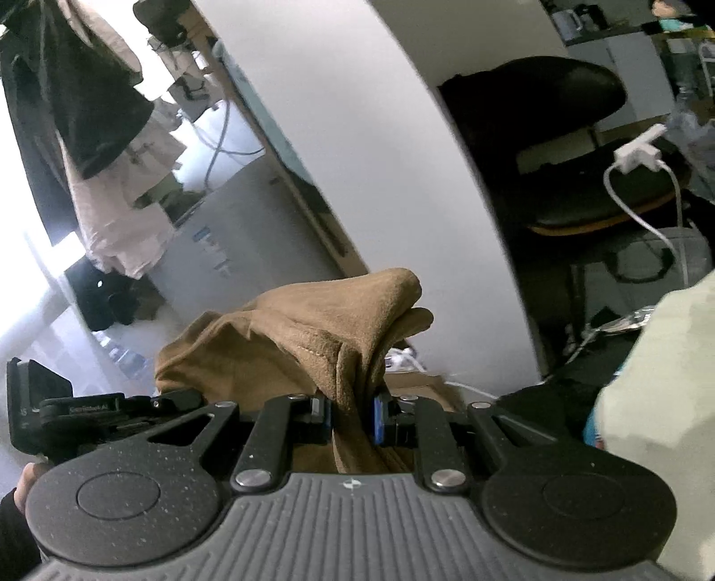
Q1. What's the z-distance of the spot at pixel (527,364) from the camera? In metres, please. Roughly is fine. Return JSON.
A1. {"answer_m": 0.65}

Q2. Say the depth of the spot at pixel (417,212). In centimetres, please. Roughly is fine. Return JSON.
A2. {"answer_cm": 52}

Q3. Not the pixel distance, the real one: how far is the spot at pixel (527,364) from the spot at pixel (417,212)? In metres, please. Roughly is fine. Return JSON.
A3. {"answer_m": 0.41}

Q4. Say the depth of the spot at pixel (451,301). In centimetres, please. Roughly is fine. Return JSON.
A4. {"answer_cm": 61}

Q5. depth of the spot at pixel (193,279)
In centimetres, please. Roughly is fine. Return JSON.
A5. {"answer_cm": 87}

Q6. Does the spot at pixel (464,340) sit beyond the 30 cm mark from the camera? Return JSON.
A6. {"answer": true}

